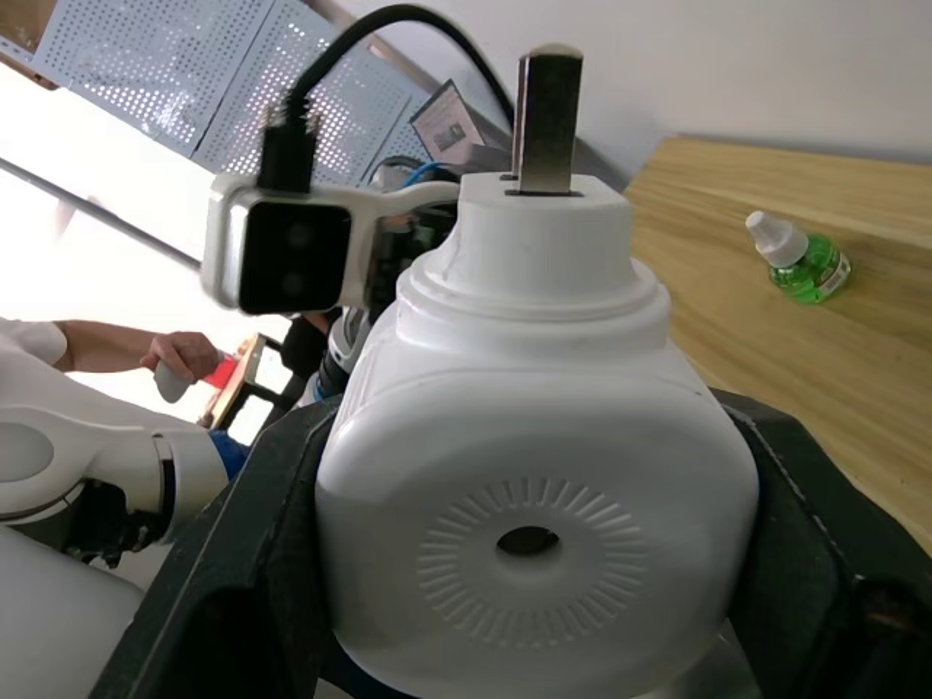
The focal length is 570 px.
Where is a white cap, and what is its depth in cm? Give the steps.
Location: (781, 243)
Opposite edges: (754, 212), (797, 260)
Apparent size = sqrt((797 - 754)^2 + (260 - 212)^2) = 64 px
Actual size: about 4.8 cm
Distance = focal length * actual size / apparent size = 570 * 4.8 / 64 = 42.8 cm
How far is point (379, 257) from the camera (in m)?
0.220
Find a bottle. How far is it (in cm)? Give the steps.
Location: (810, 268)
Opposite edges: (778, 285), (804, 233)
Apparent size = sqrt((804 - 778)^2 + (285 - 233)^2) = 58 px
Actual size: about 4.5 cm
Distance = focal length * actual size / apparent size = 570 * 4.5 / 58 = 44.2 cm
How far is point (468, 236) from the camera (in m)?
0.069
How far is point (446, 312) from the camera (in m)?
0.069
